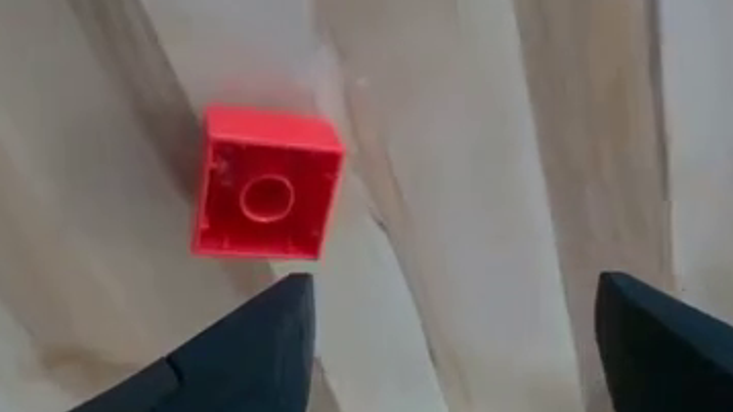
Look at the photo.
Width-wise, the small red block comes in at 3 cm.
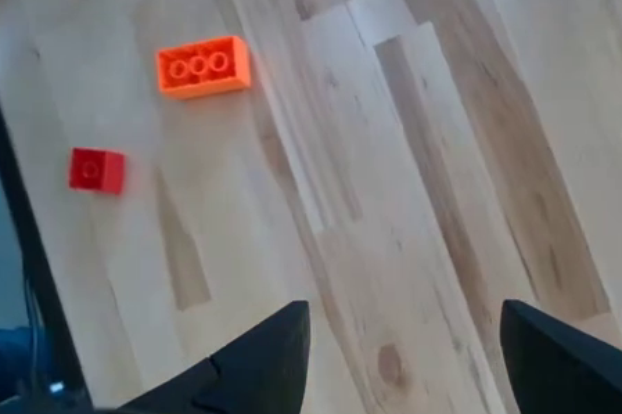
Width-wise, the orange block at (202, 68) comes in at 4 cm.
